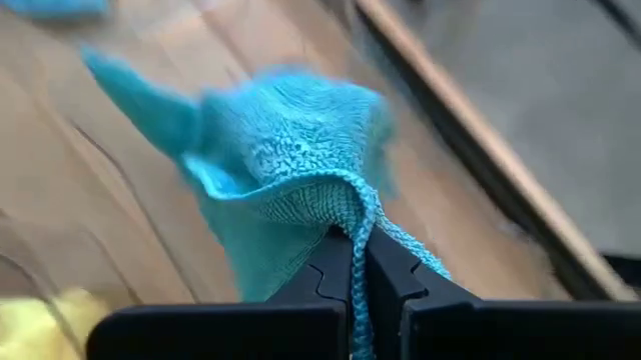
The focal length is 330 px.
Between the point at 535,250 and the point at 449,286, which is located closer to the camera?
the point at 449,286

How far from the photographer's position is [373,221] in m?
0.095

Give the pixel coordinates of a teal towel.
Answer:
[291,170]

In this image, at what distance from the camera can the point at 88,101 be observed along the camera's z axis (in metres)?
0.277

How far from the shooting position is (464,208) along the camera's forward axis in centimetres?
28.4

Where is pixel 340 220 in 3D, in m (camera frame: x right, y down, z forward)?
(0.004, 0.012, 0.099)

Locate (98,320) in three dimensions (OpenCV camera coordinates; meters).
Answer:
(-0.153, 0.093, 0.218)

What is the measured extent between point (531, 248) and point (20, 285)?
1.374 ft

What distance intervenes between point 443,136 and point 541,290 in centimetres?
15.6

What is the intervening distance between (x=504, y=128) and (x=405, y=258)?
10.74 inches

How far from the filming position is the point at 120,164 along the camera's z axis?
27.2 centimetres

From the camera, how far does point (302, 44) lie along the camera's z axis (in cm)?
29.5

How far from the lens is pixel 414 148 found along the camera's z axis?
288 millimetres

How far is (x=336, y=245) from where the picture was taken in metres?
0.086

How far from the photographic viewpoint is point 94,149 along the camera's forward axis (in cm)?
27.2

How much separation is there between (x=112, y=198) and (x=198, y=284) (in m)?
0.101

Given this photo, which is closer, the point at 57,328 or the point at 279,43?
the point at 57,328

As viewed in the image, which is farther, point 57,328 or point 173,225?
point 173,225
